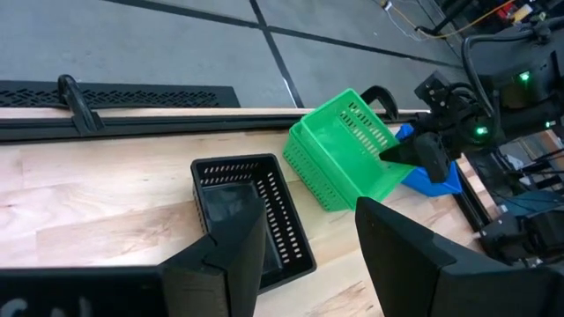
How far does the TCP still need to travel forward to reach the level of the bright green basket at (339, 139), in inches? Something like 15.4 inches.
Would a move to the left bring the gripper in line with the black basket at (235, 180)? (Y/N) Y
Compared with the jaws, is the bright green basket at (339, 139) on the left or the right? I'm going with right.
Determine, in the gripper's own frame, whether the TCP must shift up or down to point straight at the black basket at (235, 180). In the gripper's frame, pointing straight at the black basket at (235, 180) requires the gripper to move down.
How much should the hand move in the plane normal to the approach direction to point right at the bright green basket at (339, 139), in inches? The gripper should go 3.4 inches right and 3.2 inches down.
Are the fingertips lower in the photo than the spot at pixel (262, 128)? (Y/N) Y.
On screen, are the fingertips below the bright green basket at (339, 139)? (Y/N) Y.
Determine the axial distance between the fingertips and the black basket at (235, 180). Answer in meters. Something like 0.259 meters.
